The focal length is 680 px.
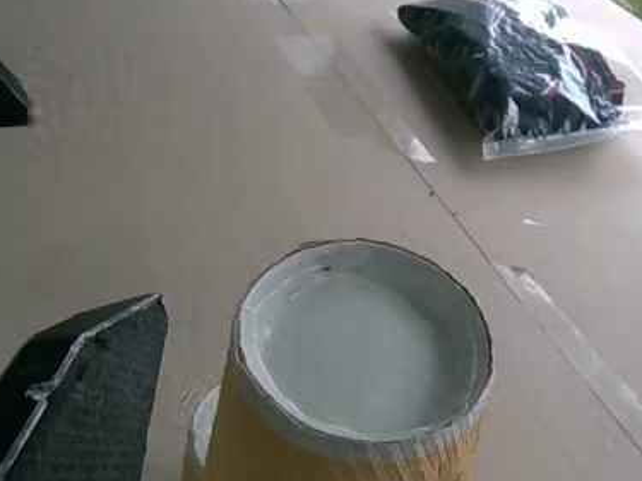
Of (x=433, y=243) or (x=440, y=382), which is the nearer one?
(x=440, y=382)

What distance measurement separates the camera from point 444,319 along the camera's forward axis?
0.480ft

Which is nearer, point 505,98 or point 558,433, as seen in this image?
point 558,433

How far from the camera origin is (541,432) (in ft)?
1.021

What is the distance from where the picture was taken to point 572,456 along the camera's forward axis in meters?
0.303

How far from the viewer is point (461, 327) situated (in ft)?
0.472

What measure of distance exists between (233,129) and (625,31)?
46.1cm

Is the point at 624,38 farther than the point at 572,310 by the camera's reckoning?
Yes

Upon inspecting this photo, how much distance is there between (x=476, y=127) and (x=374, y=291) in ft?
1.237

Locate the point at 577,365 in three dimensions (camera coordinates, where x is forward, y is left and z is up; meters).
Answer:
(0.343, -0.133, -0.065)

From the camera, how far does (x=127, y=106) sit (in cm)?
47.3

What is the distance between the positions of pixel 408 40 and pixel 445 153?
0.168 metres

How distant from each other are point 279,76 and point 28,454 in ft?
1.601

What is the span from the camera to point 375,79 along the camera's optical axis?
0.539 metres

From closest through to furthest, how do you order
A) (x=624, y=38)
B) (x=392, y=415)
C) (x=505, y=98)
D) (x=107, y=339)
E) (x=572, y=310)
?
(x=107, y=339), (x=392, y=415), (x=572, y=310), (x=505, y=98), (x=624, y=38)

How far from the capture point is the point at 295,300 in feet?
0.481

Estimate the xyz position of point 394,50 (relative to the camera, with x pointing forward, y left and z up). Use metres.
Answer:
(0.579, -0.064, 0.164)

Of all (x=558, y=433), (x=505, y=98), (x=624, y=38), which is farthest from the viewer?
(x=624, y=38)

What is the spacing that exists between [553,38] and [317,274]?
0.423m

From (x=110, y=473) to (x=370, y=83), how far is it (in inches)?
19.06

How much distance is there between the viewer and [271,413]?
0.130 metres

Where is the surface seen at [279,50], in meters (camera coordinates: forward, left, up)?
(0.561, 0.034, 0.158)

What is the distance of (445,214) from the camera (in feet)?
1.393
